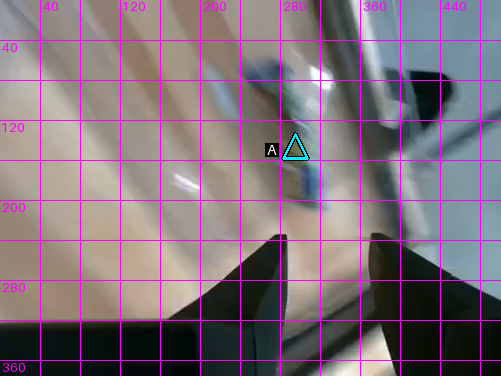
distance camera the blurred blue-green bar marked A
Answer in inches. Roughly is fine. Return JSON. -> {"estimate_in": 12}
